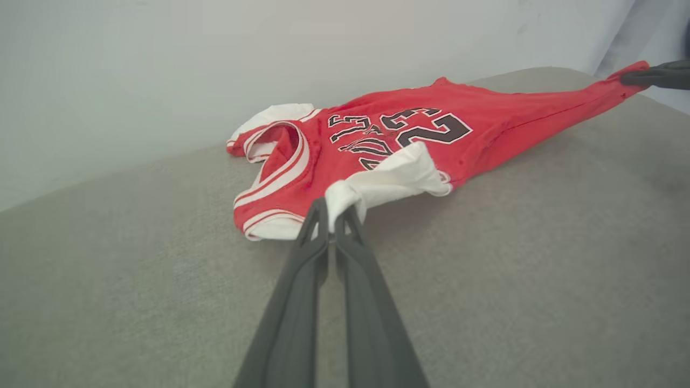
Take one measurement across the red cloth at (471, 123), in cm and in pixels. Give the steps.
True size ~ 39.6 cm
Edges: (258, 176), (629, 85)
Size in the image = sqrt((629 - 258)**2 + (176 - 85)**2) = 382 px
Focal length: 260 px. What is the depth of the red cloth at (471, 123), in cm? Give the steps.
Depth = focal length * true size / size in the image = 260 * 39.6 / 382 = 27.0 cm
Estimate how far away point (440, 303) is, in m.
0.20
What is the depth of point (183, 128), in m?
0.53
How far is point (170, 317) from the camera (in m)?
0.20
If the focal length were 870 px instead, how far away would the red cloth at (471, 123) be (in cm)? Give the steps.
Depth = focal length * true size / size in the image = 870 * 39.6 / 382 = 90.2 cm
